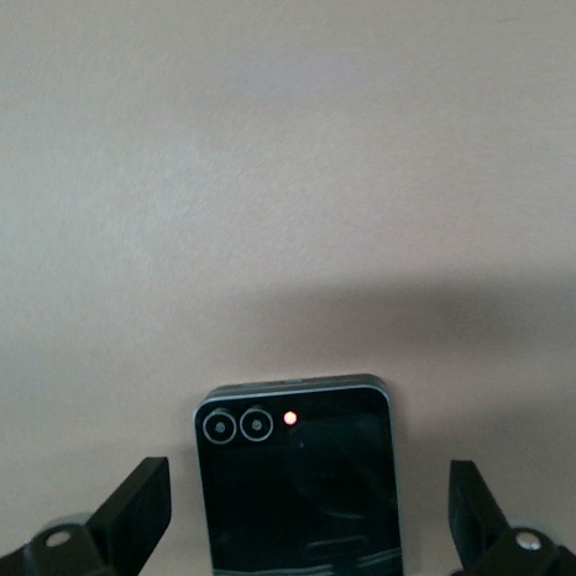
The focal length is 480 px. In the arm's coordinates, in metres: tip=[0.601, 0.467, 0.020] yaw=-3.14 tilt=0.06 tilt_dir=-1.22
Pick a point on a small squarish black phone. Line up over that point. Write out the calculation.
Small squarish black phone: pixel (296, 488)
Where the gripper would land: (316, 458)
Gap right in the picture ≈ -0.008 m
Gap up in the picture ≈ -0.012 m
Picture right, in the arm's axes = (cos(yaw), sin(yaw)) = (cos(-3.14), sin(-3.14)) = (-1.000, -0.002)
Picture up, in the arm's axes = (-sin(yaw), cos(yaw)) = (0.002, -1.000)
Move = gap right × picture right + gap up × picture up = -0.008 × (-1.000, -0.002) + (-0.012) × (0.002, -1.000) = (0.008, 0.012) m
Target = tip + move = (0.601, 0.467) + (0.008, 0.012) = (0.609, 0.479) m
Distance to move = √(0.008² + 0.012²) = 0.014 m
Lined up before the move (within 0.02 m)? 0.014 < 0.02, so yes
